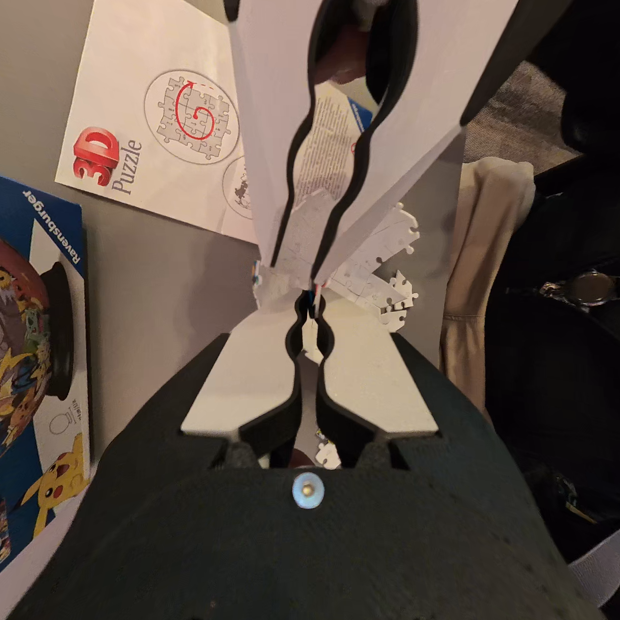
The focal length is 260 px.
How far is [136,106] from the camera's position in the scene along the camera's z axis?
18.0cm

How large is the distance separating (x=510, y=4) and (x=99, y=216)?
0.23m

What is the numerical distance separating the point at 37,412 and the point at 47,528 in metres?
0.11

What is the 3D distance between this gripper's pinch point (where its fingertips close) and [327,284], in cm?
8.4

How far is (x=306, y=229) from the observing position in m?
0.18

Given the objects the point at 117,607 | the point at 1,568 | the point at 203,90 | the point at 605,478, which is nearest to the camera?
the point at 117,607

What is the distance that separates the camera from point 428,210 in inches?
10.79

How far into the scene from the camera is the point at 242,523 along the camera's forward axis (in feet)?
0.15

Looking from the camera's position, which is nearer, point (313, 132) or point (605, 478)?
point (313, 132)

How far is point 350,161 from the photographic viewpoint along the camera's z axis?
0.24m

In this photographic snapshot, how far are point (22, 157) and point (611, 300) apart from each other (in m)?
0.45

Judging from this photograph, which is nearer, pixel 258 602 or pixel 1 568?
pixel 258 602

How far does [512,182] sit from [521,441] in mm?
313

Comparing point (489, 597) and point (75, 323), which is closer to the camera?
point (489, 597)

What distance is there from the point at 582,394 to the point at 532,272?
0.12 m

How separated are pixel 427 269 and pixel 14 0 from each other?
1.174 ft

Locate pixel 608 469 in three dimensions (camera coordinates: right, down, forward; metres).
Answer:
(0.271, 0.144, 0.236)

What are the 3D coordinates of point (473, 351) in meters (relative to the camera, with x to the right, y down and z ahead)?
(0.202, 0.051, 0.321)

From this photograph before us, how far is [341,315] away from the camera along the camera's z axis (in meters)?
0.10

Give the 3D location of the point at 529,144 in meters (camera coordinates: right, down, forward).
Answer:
(1.114, -0.841, 1.319)

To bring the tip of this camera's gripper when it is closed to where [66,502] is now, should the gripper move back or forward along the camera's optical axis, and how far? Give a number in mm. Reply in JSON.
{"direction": "forward", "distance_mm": 20}

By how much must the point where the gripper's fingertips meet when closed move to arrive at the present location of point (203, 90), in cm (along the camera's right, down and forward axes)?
(-7.9, -15.2, 5.0)

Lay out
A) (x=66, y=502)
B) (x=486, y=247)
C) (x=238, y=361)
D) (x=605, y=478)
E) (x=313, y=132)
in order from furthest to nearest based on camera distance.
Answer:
1. (x=486, y=247)
2. (x=605, y=478)
3. (x=313, y=132)
4. (x=66, y=502)
5. (x=238, y=361)

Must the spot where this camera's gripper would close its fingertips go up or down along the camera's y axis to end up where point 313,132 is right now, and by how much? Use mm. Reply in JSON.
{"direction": "up", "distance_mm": 141}

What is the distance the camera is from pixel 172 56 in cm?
18.4

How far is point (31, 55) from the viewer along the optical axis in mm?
160

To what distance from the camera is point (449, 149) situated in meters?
0.27
